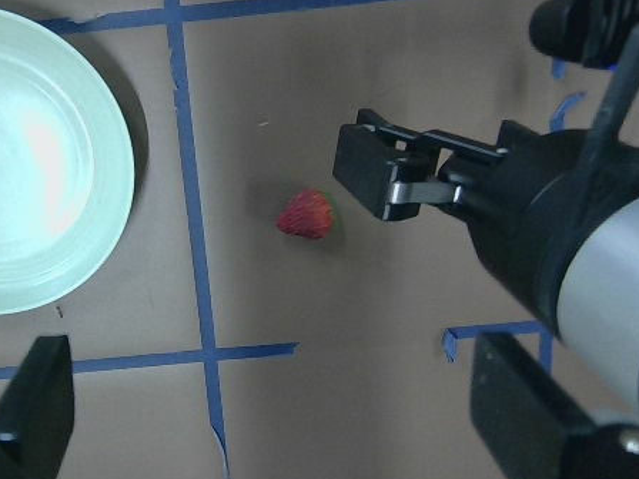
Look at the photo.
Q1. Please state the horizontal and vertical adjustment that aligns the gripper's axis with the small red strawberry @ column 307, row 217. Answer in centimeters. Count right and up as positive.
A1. [+3.8, -3.6]

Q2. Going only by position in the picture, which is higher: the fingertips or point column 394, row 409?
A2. the fingertips

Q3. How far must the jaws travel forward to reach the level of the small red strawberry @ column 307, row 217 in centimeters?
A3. 27.6

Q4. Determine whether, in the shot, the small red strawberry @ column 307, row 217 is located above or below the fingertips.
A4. above

